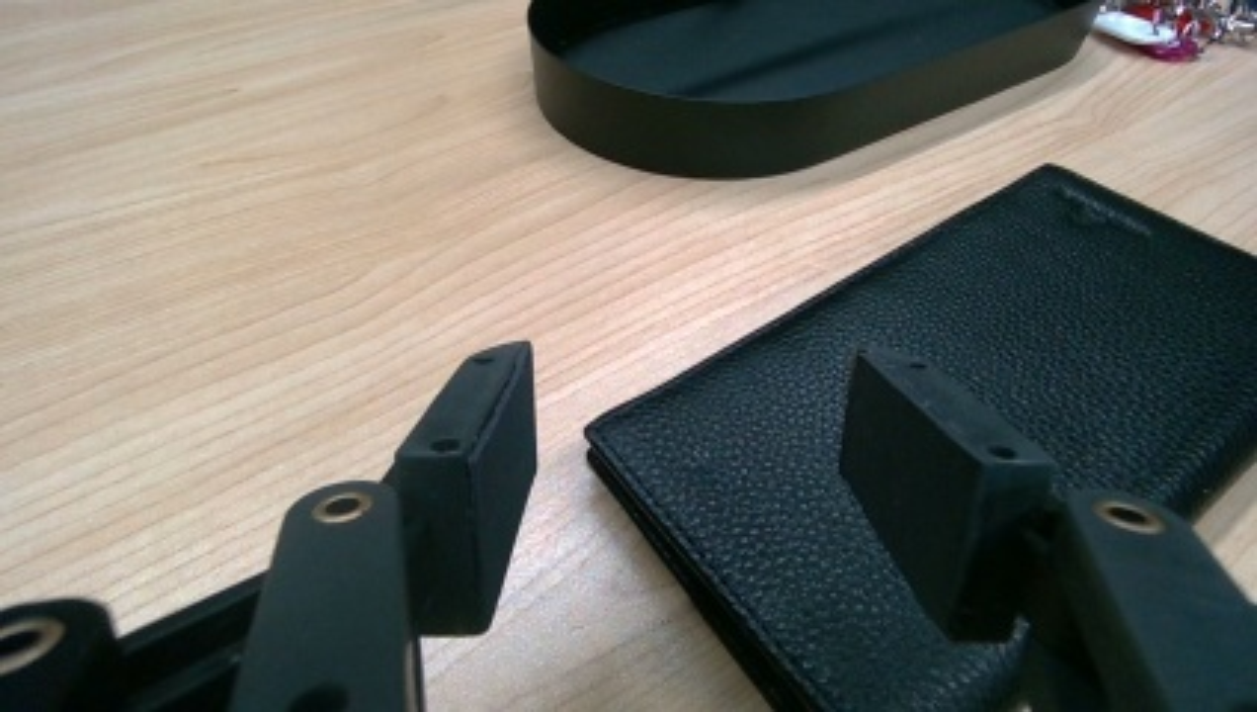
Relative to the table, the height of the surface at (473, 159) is 0 in.
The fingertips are 2 in off the table.
